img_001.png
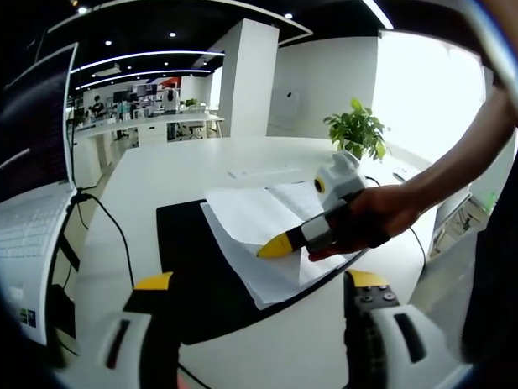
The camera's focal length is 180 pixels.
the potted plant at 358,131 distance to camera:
0.803 m
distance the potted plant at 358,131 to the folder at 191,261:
0.957 m
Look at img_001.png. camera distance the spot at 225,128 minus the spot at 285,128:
-0.563 m
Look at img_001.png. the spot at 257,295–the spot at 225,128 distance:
3.081 m
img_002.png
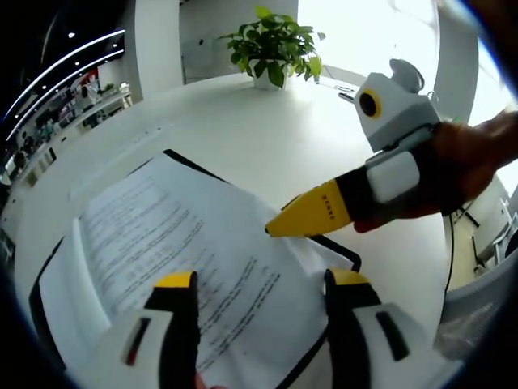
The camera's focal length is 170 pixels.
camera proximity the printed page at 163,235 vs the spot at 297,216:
the spot at 297,216
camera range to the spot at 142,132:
0.326 m
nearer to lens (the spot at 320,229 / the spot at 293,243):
the spot at 320,229
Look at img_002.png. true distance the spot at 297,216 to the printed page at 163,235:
0.125 m
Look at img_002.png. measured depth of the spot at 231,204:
0.170 m
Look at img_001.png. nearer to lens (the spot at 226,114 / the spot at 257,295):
the spot at 257,295
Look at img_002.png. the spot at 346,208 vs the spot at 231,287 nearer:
the spot at 346,208
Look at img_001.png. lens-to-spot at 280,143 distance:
1.090 m
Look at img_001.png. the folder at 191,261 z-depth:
0.269 m
